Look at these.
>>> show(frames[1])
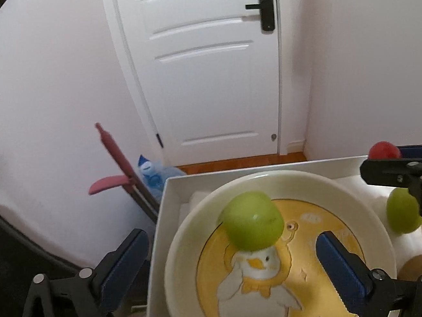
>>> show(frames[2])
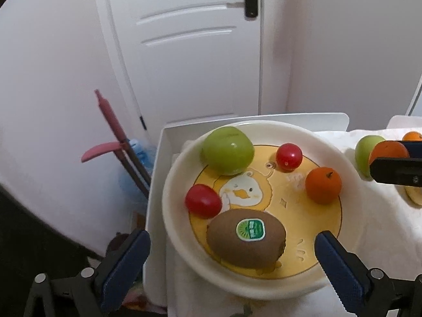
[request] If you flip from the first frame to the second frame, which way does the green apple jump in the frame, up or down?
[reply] Up
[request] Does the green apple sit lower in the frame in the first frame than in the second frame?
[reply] Yes
